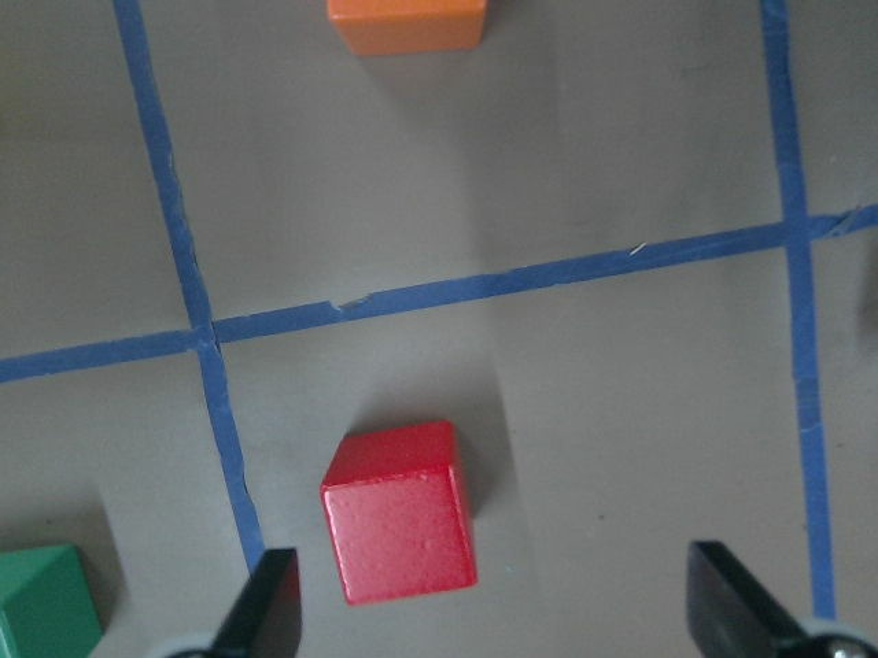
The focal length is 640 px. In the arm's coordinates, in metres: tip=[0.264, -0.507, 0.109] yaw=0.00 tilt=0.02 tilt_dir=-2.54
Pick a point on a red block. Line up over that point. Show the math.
Red block: pixel (391, 490)
Spot straight below the gripper: (474, 433)
Error right in the picture: about -0.031 m
Error up in the picture: about -0.006 m
Picture right, in the arm's axes = (cos(yaw), sin(yaw)) = (cos(0.00), sin(0.00)) = (1.000, 0.000)
Picture up, in the arm's axes = (-sin(yaw), cos(yaw)) = (0.000, 1.000)
Move = error right * picture right + error up * picture up = -0.031 * (1.000, 0.000) + (-0.006) * (0.000, 1.000) = (-0.031, -0.006) m
Goal = tip + move = (0.264, -0.507) + (-0.031, -0.006) = (0.233, -0.513) m
Length of the move = sqrt((-0.031)^2 + (-0.006)^2) = 0.032 m
Lined up before moving (within 0.02 m)? 0.032 >= 0.02, so no
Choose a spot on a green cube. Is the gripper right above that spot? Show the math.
Green cube: pixel (47, 609)
Spot straight below the gripper: (474, 433)
Error right in the picture: about -0.174 m
Error up in the picture: about -0.064 m
Picture right, in the arm's axes = (cos(yaw), sin(yaw)) = (cos(0.00), sin(0.00)) = (1.000, 0.000)
Picture up, in the arm's axes = (-sin(yaw), cos(yaw)) = (0.000, 1.000)
Move = error right * picture right + error up * picture up = -0.174 * (1.000, 0.000) + (-0.064) * (0.000, 1.000) = (-0.174, -0.064) m
Goal = tip + move = (0.264, -0.507) + (-0.174, -0.064) = (0.090, -0.571) m
Length of the move = sqrt((-0.174)^2 + (-0.064)^2) = 0.185 m
Lined up (within 0.02 m)? 0.185 >= 0.02, so no
